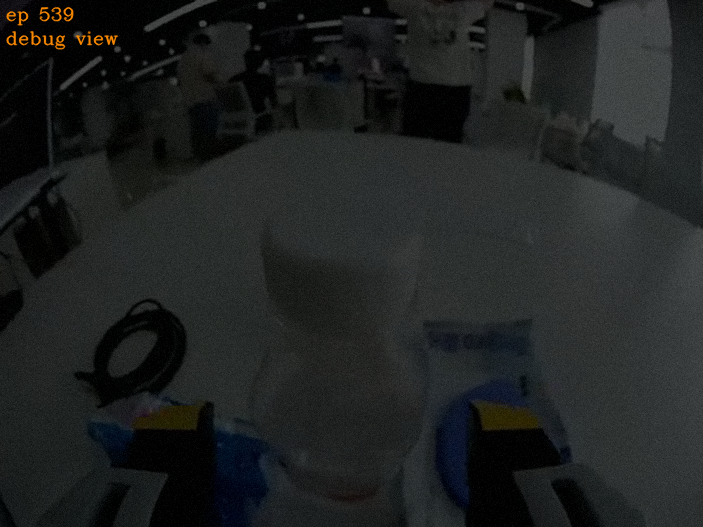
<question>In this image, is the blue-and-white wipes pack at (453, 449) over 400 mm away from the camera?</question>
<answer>No.</answer>
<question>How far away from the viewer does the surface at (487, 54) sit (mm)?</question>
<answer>3757</answer>
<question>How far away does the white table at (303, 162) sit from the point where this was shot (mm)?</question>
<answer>688</answer>
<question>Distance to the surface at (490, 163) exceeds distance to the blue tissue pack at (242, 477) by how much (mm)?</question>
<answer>616</answer>
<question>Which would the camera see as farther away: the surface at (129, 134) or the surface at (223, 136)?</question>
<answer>surface at (129, 134)</answer>
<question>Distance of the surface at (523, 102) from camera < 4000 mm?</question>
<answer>Yes.</answer>
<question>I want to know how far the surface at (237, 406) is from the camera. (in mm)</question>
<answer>196</answer>
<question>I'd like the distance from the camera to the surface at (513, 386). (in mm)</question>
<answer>200</answer>
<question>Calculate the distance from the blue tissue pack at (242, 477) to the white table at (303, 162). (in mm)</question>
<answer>669</answer>
